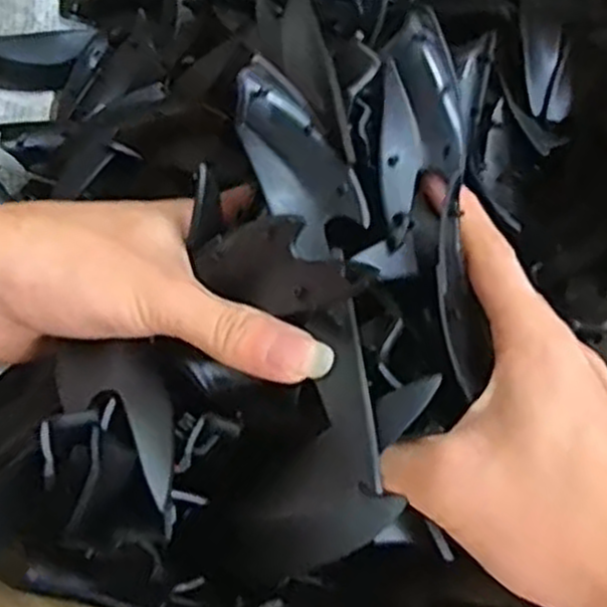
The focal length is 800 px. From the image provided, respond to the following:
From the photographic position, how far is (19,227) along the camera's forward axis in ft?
0.88

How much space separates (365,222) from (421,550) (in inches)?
4.47

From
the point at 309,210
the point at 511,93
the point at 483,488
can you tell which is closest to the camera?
the point at 483,488

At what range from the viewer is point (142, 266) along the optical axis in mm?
271

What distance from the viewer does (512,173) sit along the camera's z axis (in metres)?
0.38

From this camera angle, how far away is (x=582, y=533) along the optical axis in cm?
23.2

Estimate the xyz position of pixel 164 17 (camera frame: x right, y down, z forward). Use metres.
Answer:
(-0.078, -0.161, 0.431)

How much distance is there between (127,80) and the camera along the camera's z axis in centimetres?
43.1

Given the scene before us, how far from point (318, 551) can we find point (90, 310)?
108mm

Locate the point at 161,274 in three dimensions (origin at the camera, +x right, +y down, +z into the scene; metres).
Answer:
(-0.048, -0.011, 0.271)

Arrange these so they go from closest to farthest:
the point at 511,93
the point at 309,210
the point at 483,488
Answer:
the point at 483,488, the point at 309,210, the point at 511,93

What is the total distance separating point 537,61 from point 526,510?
0.761 ft

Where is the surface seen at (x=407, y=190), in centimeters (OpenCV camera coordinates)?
(4.0, -4.4, 30.0)

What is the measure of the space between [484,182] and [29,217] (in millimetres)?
219

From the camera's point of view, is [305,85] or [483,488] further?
[305,85]

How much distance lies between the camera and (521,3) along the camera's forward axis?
0.39m

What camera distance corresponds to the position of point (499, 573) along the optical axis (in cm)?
24.5

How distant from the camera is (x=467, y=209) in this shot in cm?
29.6

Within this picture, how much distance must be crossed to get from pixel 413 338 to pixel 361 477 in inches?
2.30

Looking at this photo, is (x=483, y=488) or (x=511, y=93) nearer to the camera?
(x=483, y=488)

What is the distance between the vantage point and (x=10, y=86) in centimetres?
45.7

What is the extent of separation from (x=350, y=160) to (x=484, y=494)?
123mm
